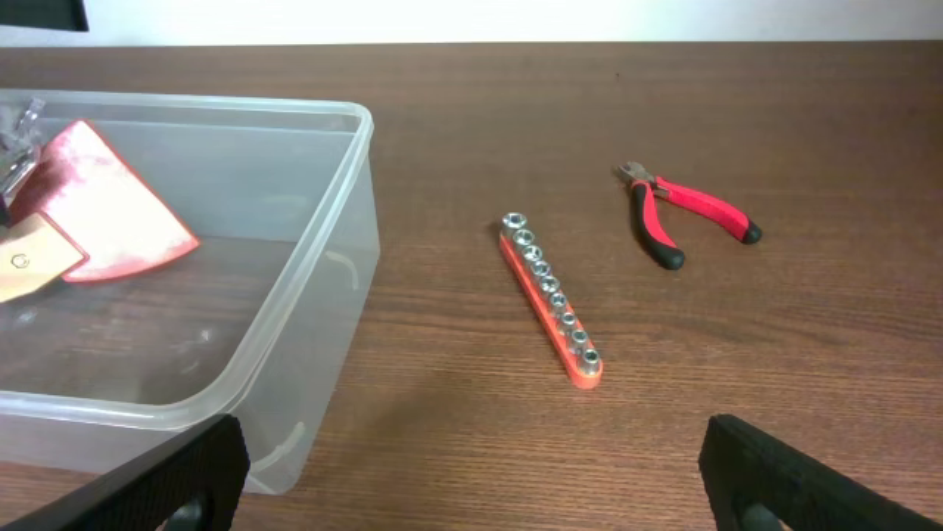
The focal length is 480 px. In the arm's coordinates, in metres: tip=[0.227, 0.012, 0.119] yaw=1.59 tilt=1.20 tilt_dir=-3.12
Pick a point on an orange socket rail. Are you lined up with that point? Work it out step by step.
Orange socket rail: at (584, 381)
Going straight down, the gripper lands: below the picture
Offset right in the picture ≈ 0.056 m
Offset up in the picture ≈ 0.087 m
Picture right, in the arm's axes = (cos(yaw), sin(yaw)) = (cos(1.59), sin(1.59)) = (-0.019, 1.000)
Picture up, in the arm's axes = (-sin(yaw), cos(yaw)) = (-1.000, -0.019)
Move = offset right × picture right + offset up × picture up = 0.056 × (-0.019, 1.000) + 0.087 × (-1.000, -0.019) = (-0.088, 0.054) m
New position = tip + move = (0.227, 0.012) + (-0.088, 0.054) = (0.139, 0.066) m
Distance to move = √((-0.088)² + 0.054²) = 0.103 m
Lined up (within 0.02 m)? 0.103 ≥ 0.02, so no
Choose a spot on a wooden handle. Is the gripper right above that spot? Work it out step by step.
Wooden handle: at (40, 255)
Going straight down, the gripper lands: below the picture
Offset right in the picture ≈ -0.250 m
Offset up in the picture ≈ 0.153 m
Picture right, in the arm's axes = (cos(yaw), sin(yaw)) = (cos(1.59), sin(1.59)) = (-0.019, 1.000)
Picture up, in the arm's axes = (-sin(yaw), cos(yaw)) = (-1.000, -0.019)
Move = offset right × picture right + offset up × picture up = -0.250 × (-0.019, 1.000) + 0.153 × (-1.000, -0.019) = (-0.148, -0.253) m
New position = tip + move = (0.227, 0.012) + (-0.148, -0.253) = (0.079, -0.241) m
Distance to move = √((-0.148)² + (-0.253)²) = 0.293 m
Lined up (within 0.02 m)? 0.293 ≥ 0.02, so no
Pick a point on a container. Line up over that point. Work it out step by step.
Container: at (168, 347)
Going straight down, the gripper lands: below the picture
Offset right in the picture ≈ -0.178 m
Offset up in the picture ≈ 0.116 m
Picture right, in the arm's axes = (cos(yaw), sin(yaw)) = (cos(1.59), sin(1.59)) = (-0.019, 1.000)
Picture up, in the arm's axes = (-sin(yaw), cos(yaw)) = (-1.000, -0.019)
Move = offset right × picture right + offset up × picture up = -0.178 × (-0.019, 1.000) + 0.116 × (-1.000, -0.019) = (-0.113, -0.180) m
New position = tip + move = (0.227, 0.012) + (-0.113, -0.180) = (0.114, -0.168) m
Distance to move = √((-0.113)² + (-0.180)²) = 0.213 m
Lined up already (within 0.02 m)? 0.213 ≥ 0.02, so no
